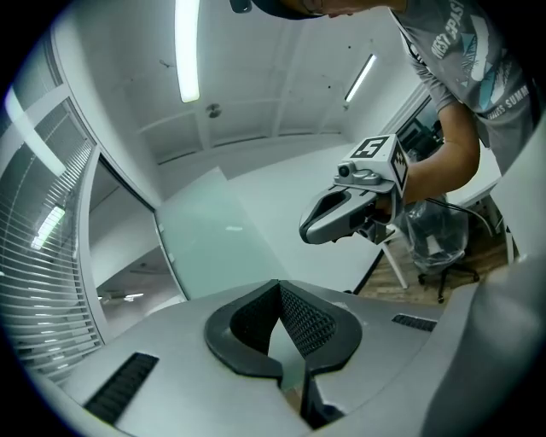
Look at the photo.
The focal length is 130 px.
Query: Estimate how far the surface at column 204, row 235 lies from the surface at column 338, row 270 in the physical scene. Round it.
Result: 1.9m
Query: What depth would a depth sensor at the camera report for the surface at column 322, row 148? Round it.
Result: 3.0m
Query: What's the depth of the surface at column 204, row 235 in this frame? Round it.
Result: 1.1m
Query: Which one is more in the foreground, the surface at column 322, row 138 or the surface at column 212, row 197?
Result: the surface at column 212, row 197
